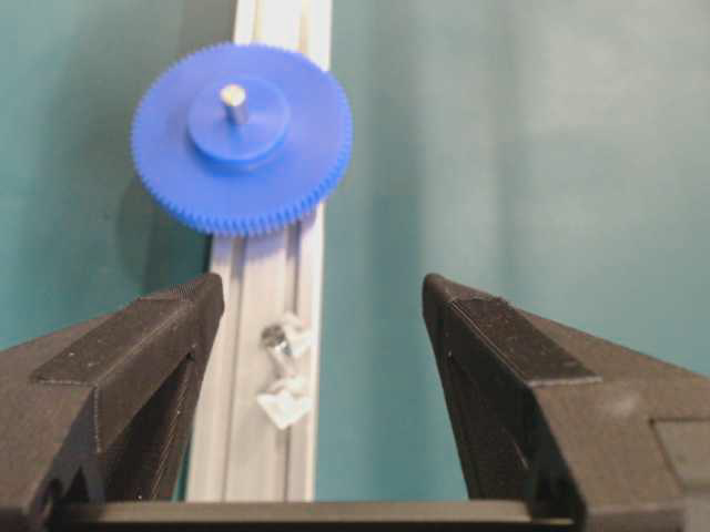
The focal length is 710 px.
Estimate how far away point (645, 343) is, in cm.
36.8
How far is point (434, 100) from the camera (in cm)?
45.9
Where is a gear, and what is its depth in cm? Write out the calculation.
Position in the image: (179, 166)
Edge pixels: (130, 136), (350, 143)
Size in the image = sqrt((350 - 130)**2 + (143 - 136)**2) = 220 px
Real size ~ 12.1 cm
Distance = focal length * real size / size in the image = 710 * 12.1 / 220 = 39.0 cm
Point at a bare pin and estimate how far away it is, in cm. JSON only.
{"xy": [274, 338], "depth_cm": 30.8}
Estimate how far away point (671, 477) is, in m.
0.088
